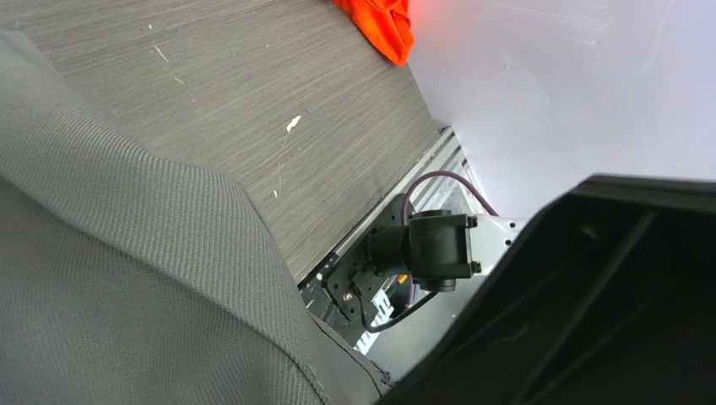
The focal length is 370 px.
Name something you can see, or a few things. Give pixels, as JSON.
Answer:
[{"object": "grey cloth skirt", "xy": [127, 253]}, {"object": "grey wood-grain tabletop", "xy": [253, 101]}]

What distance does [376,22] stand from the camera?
43.7cm
